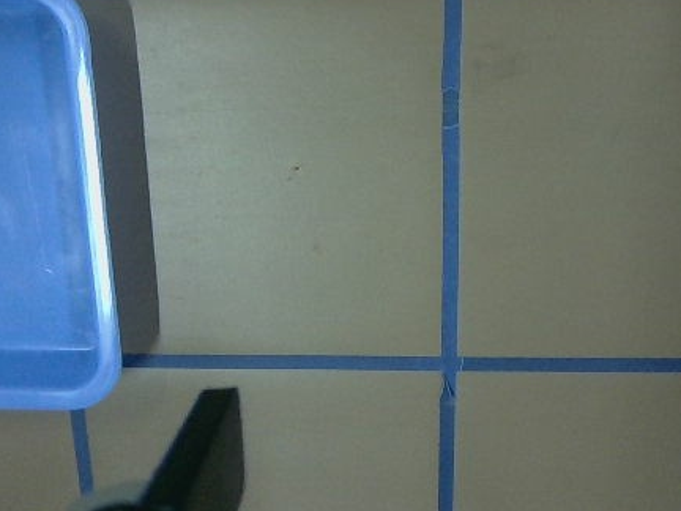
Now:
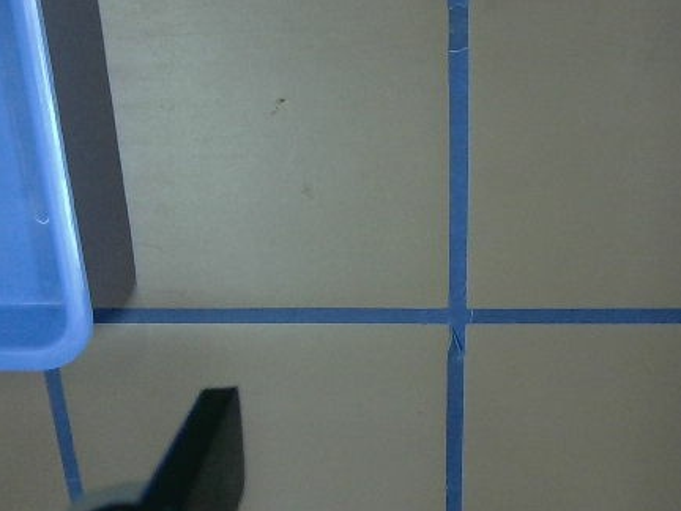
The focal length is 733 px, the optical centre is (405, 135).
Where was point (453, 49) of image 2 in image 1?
[446, 126]
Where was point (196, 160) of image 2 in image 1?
[219, 219]
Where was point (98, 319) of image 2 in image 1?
[125, 363]
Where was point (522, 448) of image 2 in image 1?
[508, 490]
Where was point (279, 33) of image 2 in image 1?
[296, 110]
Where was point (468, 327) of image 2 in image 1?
[459, 374]
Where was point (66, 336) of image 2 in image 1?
[96, 378]
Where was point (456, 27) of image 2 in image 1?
[448, 107]
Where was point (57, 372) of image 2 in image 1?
[82, 413]
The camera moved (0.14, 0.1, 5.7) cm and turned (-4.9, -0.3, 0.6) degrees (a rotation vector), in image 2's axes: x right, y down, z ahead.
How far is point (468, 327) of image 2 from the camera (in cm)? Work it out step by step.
Same point in image 1: (459, 374)
Lens distortion: small
Corrected for the turn = (459, 374) rotated by (4.9, 0.3, -0.6) degrees = (464, 306)
Disparity in y = 306 - 327 = -21 px
Pixels from centre = 306 - 135 = 171 px
Depth = (focal length * move down - pixels from centre * move ahead) / disparity = (733 * 0.1 - 171 * 5.7) / (-21) = (73.3 - 974.7) / (-21) = -901.4 / (-21) = 42.9 cm
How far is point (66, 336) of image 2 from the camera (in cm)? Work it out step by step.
Same point in image 1: (96, 378)
Lens distortion: small
Corrected for the turn = (96, 378) rotated by (4.9, 0.3, -0.6) degrees = (110, 313)
Disparity in x = 110 - 66 = 44 px
Pixels from centre = 110 - 405 = -295 px
Depth = (focal length * move right - pixels from centre * move ahead) / disparity = (733 * 0.14 - (-295) * 5.7) / 44 = (102.62 - (-1681.5)) / 44 = 1784.12 / 44 = 40.5 cm
